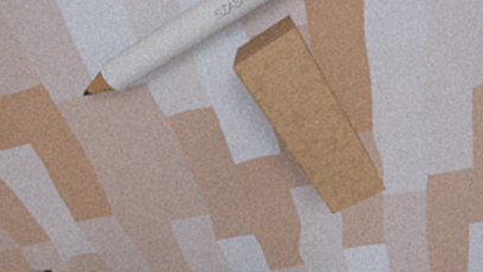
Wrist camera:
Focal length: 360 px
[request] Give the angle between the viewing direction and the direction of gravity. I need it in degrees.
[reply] 28
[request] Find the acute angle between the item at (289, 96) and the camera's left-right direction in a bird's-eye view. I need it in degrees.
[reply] 56
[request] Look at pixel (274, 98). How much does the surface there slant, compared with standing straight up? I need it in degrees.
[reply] 90
